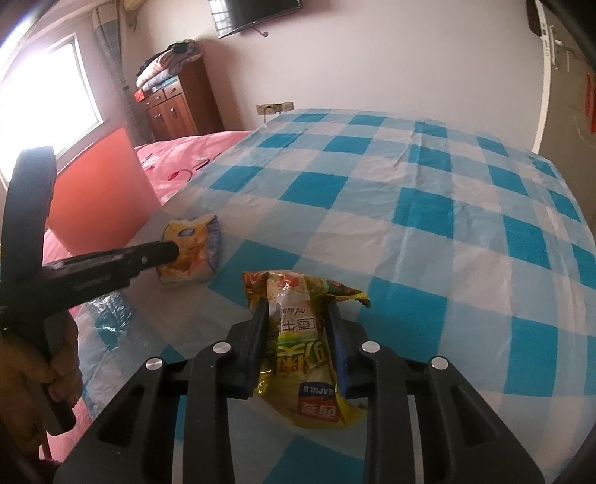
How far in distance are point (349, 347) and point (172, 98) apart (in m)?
2.238

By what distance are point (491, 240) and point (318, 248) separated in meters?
0.154

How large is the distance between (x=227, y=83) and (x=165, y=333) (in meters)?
2.027

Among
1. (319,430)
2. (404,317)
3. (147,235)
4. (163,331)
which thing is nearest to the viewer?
(319,430)

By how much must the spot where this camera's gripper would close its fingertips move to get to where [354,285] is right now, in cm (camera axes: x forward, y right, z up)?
(2.1, 3.5, 1.0)

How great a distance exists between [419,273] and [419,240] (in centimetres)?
3.1

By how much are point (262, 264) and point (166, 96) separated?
2.221 m

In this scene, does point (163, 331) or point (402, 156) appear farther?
point (402, 156)

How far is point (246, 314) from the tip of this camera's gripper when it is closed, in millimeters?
46

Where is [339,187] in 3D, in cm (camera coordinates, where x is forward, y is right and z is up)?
(22.5, 3.9, 6.0)

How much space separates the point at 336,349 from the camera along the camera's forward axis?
8.0 cm

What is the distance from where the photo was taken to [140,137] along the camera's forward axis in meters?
1.990

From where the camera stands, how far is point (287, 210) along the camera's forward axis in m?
0.216

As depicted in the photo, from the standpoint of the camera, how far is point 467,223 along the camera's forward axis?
16.4 cm

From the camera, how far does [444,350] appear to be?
10.7 cm

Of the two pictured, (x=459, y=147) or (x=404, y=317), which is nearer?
(x=404, y=317)

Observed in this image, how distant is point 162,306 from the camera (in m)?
0.167

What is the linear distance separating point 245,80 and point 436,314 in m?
1.927

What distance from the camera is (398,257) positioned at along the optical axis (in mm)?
158

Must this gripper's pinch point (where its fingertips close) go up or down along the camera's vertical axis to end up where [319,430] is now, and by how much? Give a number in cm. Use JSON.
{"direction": "down", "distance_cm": 6.3}

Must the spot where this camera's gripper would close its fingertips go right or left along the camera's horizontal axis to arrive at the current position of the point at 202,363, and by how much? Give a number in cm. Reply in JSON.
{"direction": "left", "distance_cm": 3.4}

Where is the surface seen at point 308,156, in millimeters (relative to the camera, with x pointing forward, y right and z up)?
(279, 11, 115)

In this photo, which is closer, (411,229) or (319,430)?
(319,430)

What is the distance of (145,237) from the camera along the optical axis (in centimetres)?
23.9

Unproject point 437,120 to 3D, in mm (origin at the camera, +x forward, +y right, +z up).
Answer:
(324, 254, 234)

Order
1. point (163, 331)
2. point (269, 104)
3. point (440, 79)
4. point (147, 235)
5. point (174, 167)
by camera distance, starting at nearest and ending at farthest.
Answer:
1. point (163, 331)
2. point (147, 235)
3. point (174, 167)
4. point (440, 79)
5. point (269, 104)

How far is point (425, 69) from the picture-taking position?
81.9 centimetres
